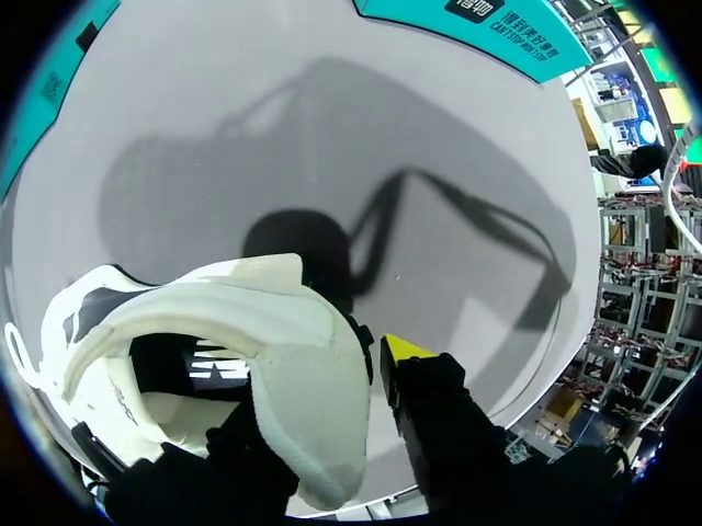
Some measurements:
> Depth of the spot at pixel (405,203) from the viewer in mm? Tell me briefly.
Roughly 168 millimetres from the viewpoint.
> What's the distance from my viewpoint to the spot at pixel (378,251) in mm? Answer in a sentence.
I'd say 164 millimetres.
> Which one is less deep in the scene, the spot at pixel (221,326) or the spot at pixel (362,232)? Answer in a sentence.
The spot at pixel (221,326) is closer to the camera.
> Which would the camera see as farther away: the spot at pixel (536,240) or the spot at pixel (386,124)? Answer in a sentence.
The spot at pixel (536,240) sits farther back.
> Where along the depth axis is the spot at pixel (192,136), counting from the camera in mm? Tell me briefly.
120 millimetres, roughly.
